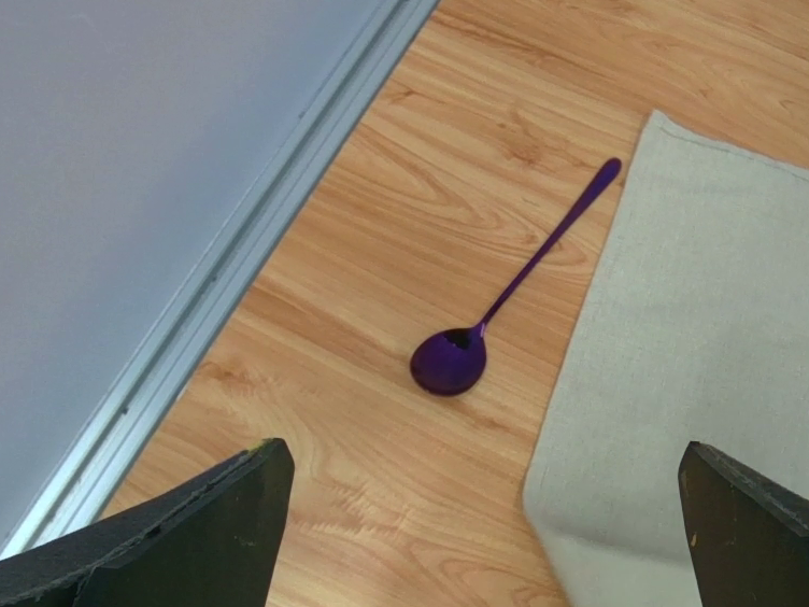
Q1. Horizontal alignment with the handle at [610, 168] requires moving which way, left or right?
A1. right

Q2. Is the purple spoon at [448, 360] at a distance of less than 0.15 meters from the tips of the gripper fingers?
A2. no

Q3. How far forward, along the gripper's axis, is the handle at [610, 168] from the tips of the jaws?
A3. 0.325 meters

